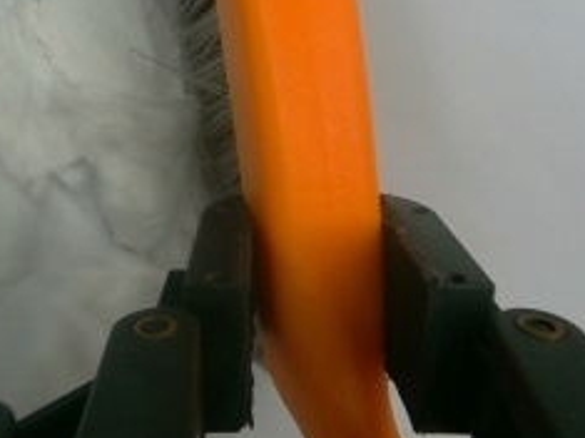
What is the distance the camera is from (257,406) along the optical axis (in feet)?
0.516

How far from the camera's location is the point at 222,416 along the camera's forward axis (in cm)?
7.7

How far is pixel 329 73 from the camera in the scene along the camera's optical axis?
8.7 centimetres

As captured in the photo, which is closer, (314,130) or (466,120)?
(314,130)

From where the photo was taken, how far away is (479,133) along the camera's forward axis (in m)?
0.183

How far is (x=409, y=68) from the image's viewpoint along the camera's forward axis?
17.7 centimetres

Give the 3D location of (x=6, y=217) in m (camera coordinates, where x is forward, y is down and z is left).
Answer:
(0.139, 0.000, 0.075)

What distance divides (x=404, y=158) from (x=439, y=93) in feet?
0.083

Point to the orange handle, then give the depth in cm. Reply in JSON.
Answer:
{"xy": [304, 100], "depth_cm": 8.6}

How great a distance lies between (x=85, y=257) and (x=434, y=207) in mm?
107

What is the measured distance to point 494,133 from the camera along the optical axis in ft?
0.605

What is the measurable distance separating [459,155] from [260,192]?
10.9 centimetres

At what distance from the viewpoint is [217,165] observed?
0.496 ft

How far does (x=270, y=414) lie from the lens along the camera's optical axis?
159mm

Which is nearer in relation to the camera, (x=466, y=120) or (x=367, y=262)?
(x=367, y=262)

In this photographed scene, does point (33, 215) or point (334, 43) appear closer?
point (334, 43)

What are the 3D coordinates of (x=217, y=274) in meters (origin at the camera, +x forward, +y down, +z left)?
(0.076, 0.008, 0.011)
